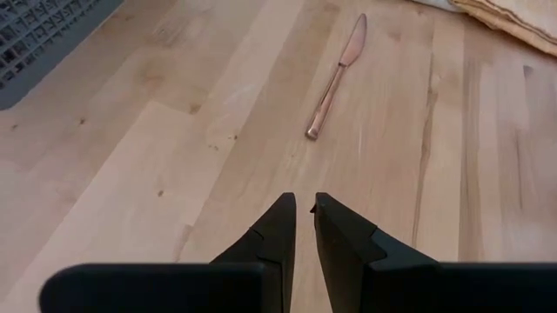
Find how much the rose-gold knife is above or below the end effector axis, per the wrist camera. It's 6.8 cm up.
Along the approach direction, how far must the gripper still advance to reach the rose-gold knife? It's 29.9 cm.
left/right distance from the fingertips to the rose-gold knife From here, 8.5 cm to the right.
